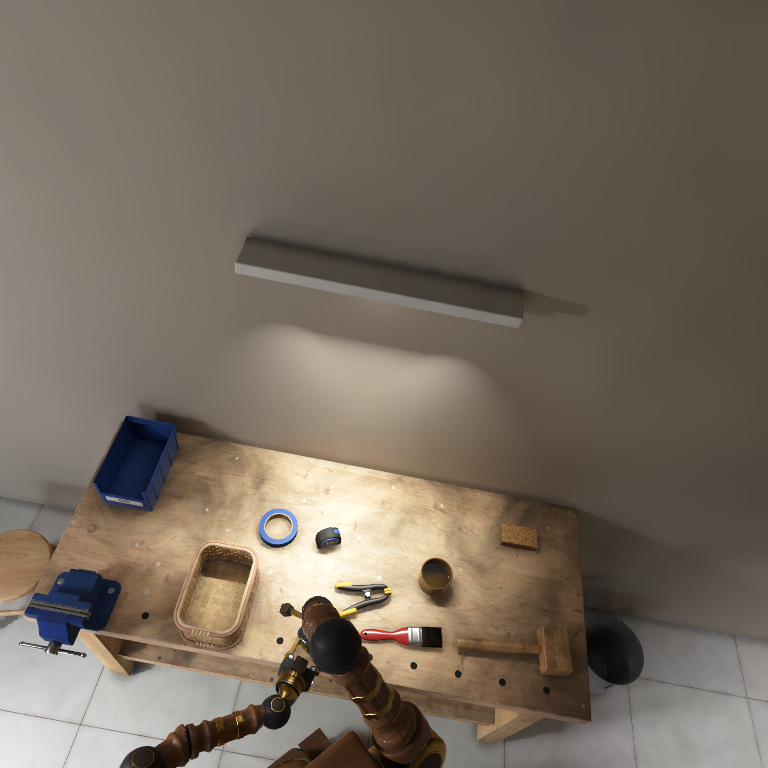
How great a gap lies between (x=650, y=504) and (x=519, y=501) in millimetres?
399

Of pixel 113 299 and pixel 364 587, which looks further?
pixel 364 587

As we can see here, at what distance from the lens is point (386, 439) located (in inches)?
71.38

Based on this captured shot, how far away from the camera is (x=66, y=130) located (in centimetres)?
114.9

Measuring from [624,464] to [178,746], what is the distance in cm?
132.6

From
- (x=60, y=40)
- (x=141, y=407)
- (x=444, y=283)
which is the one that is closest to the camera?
(x=60, y=40)

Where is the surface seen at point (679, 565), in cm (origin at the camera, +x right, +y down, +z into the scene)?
(106.4, 65.3, 218.0)

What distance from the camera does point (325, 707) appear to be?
7.319 ft

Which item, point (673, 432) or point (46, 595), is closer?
point (46, 595)

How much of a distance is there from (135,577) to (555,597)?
1.19 meters

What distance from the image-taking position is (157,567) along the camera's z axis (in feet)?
5.49

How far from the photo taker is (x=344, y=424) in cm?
178.3

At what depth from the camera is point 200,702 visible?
218.8cm

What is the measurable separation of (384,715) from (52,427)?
1.52m

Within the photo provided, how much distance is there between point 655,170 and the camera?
1048mm

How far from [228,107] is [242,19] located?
153mm

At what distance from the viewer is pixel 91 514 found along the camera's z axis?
1.74 metres

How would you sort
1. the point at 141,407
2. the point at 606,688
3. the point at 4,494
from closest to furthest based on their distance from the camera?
the point at 141,407 < the point at 606,688 < the point at 4,494

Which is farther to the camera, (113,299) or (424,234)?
(113,299)

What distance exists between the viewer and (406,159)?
1.10m

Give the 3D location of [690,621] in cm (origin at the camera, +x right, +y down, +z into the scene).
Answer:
(129.7, 100.5, 256.2)

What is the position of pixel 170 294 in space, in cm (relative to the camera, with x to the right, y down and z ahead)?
(-51.4, -21.5, 145.8)

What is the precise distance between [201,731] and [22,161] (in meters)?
1.25
